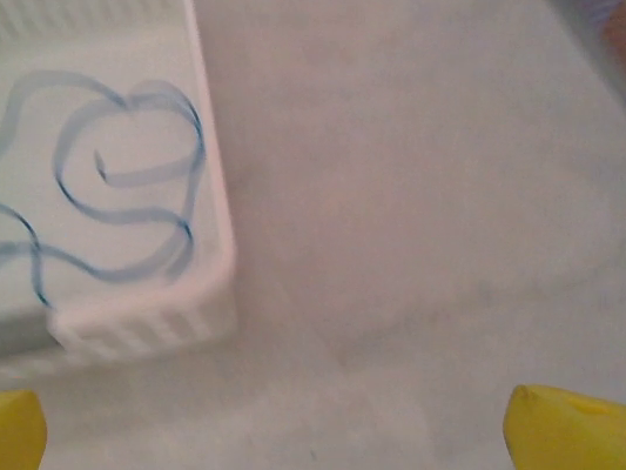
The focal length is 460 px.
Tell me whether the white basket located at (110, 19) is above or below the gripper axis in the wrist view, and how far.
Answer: up by 2.7 in
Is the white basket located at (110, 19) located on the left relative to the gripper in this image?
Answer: yes
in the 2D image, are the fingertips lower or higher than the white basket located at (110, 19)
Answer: lower
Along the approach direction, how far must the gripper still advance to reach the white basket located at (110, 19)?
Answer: 12.7 in
